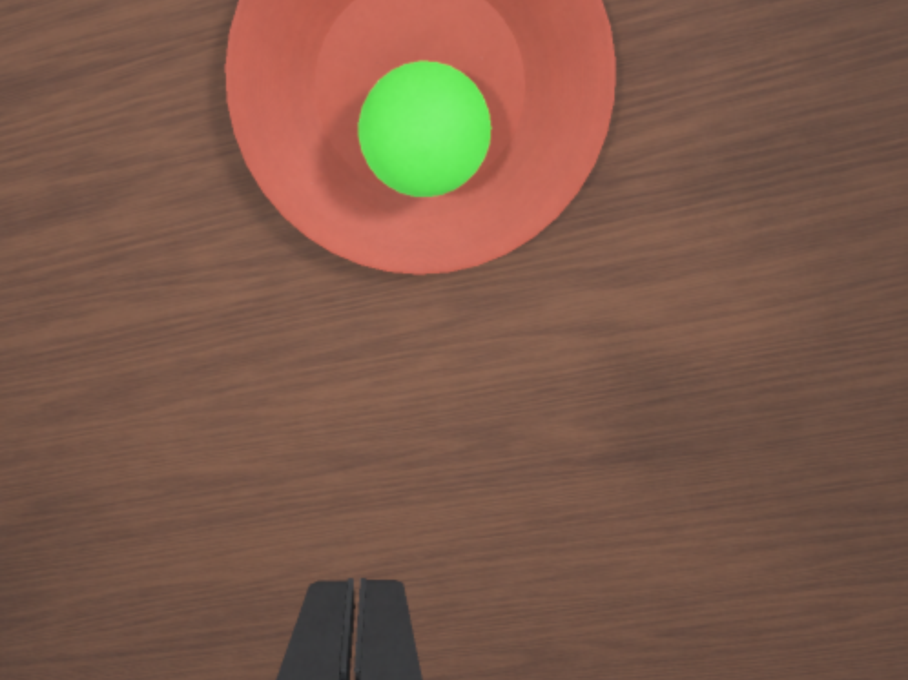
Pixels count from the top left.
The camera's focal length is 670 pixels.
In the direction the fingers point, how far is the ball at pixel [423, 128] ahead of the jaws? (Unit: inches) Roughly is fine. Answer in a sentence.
The forward offset of the ball at pixel [423, 128] from the gripper's fingertips along the gripper's axis is 9 inches.
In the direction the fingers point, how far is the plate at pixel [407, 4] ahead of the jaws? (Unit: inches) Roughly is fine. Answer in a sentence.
The forward offset of the plate at pixel [407, 4] from the gripper's fingertips along the gripper's axis is 11 inches.
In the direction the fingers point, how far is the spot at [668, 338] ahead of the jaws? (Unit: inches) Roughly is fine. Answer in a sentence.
The forward offset of the spot at [668, 338] from the gripper's fingertips along the gripper's axis is 11 inches.
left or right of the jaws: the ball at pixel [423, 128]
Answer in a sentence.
To reach the ball at pixel [423, 128], the hand has to go right.
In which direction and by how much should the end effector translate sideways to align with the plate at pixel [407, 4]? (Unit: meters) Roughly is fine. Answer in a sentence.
The sideways correction needed to align the end effector with the plate at pixel [407, 4] is 0.01 meters right.
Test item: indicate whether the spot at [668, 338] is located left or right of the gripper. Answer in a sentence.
The lateral correction needed for the spot at [668, 338] is to the right.
